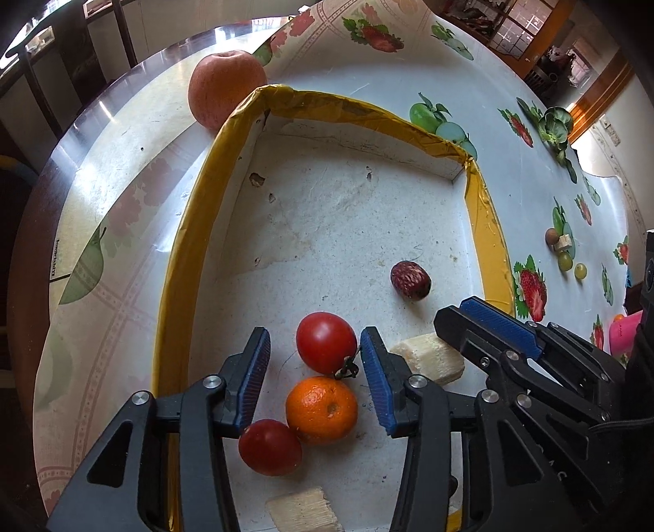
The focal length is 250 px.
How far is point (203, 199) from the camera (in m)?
0.11
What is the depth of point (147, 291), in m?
0.14
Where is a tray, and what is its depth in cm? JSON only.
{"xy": [186, 229], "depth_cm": 9.8}
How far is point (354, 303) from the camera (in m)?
0.15
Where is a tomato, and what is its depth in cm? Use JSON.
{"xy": [326, 342], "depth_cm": 11.4}
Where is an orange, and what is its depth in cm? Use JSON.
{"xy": [322, 410], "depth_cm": 9.9}
